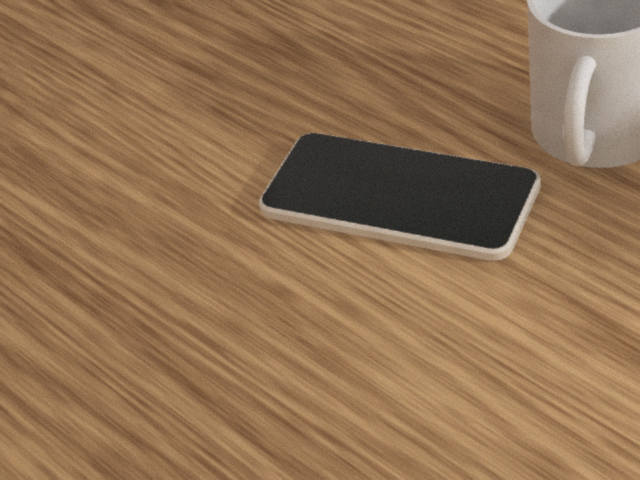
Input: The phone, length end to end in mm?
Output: Approximately 143 millimetres
